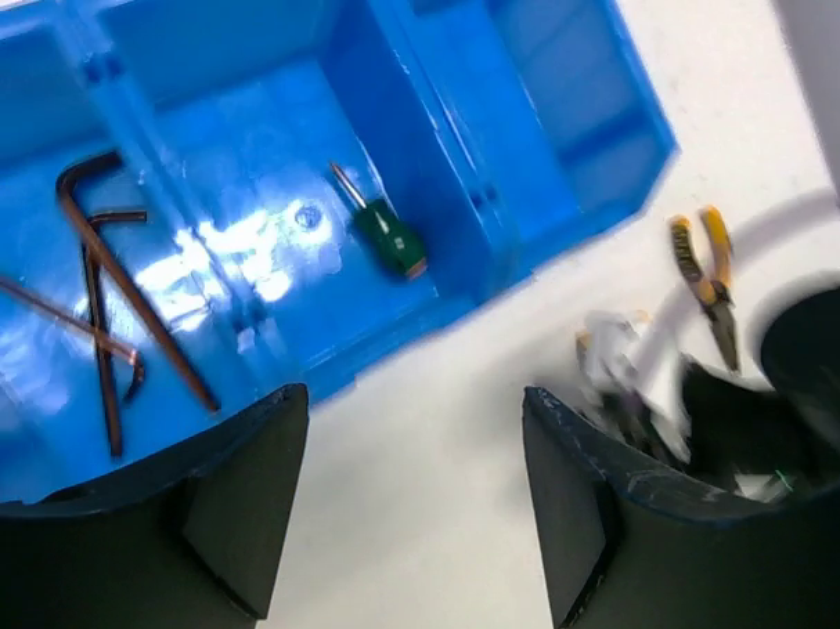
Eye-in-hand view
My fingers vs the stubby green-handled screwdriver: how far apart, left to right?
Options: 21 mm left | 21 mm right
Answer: 21 mm left
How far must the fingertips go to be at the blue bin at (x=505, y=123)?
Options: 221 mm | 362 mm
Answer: 362 mm
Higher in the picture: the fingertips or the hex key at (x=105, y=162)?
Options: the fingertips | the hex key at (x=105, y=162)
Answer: the hex key at (x=105, y=162)
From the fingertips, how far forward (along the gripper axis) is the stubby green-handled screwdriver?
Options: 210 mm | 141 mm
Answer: 210 mm
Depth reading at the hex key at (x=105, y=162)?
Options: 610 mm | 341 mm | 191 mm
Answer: 341 mm
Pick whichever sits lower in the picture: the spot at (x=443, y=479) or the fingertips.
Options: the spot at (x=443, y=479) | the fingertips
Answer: the spot at (x=443, y=479)
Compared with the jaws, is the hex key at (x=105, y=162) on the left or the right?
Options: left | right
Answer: left
